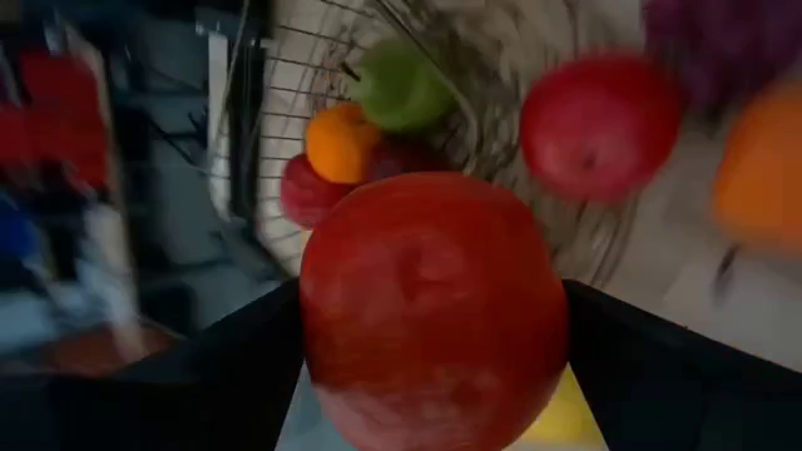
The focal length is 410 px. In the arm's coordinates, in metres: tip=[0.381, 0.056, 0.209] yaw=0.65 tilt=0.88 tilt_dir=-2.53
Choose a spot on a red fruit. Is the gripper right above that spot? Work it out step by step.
Red fruit: pixel (432, 296)
Going straight down, the gripper lands at: (441, 300)
Error right in the picture ≈ 0.019 m, after correcting for the viewing angle (in raw pixels, the point is left of the landing spot)
Error up in the picture ≈ 0.016 m
Picture right, in the arm's axes = (cos(yaw), sin(yaw)) = (cos(0.65), sin(0.65)) = (0.796, 0.605)
Picture up, in the arm's axes = (-sin(yaw), cos(yaw)) = (-0.605, 0.796)
Move = error right × picture right + error up × picture up = 0.019 × (0.796, 0.605) + 0.016 × (-0.605, 0.796) = (0.005, 0.024) m
Goal = tip + move = (0.381, 0.056) + (0.005, 0.024) = (0.386, 0.080) m
Distance to move = √(0.005² + 0.024²) = 0.025 m
Lined up (within 0.02 m)? 0.025 ≥ 0.02, so no
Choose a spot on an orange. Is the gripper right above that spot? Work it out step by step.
Orange: pixel (343, 138)
Going straight down, the gripper lands at: (441, 300)
Error right in the picture ≈ -0.236 m
Error up in the picture ≈ 0.017 m
Picture right, in the arm's axes = (cos(yaw), sin(yaw)) = (cos(0.65), sin(0.65)) = (0.796, 0.605)
Picture up, in the arm's axes = (-sin(yaw), cos(yaw)) = (-0.605, 0.796)
Move = error right × picture right + error up × picture up = -0.236 × (0.796, 0.605) + 0.017 × (-0.605, 0.796) = (-0.198, -0.129) m
Goal = tip + move = (0.381, 0.056) + (-0.198, -0.129) = (0.183, -0.073) m
Distance to move = √((-0.198)² + (-0.129)²) = 0.236 m
Lined up (within 0.02 m)? 0.236 ≥ 0.02, so no
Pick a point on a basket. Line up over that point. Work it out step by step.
Basket: pixel (327, 30)
Going straight down, the gripper lands at: (441, 300)
Error right in the picture ≈ -0.357 m
Error up in the picture ≈ 0.119 m
Picture right, in the arm's axes = (cos(yaw), sin(yaw)) = (cos(0.65), sin(0.65)) = (0.796, 0.605)
Picture up, in the arm's axes = (-sin(yaw), cos(yaw)) = (-0.605, 0.796)
Move = error right × picture right + error up × picture up = -0.357 × (0.796, 0.605) + 0.119 × (-0.605, 0.796) = (-0.356, -0.121) m
Goal = tip + move = (0.381, 0.056) + (-0.356, -0.121) = (0.025, -0.065) m
Distance to move = √((-0.356)² + (-0.121)²) = 0.376 m
Lined up already (within 0.02 m)? 0.376 ≥ 0.02, so no
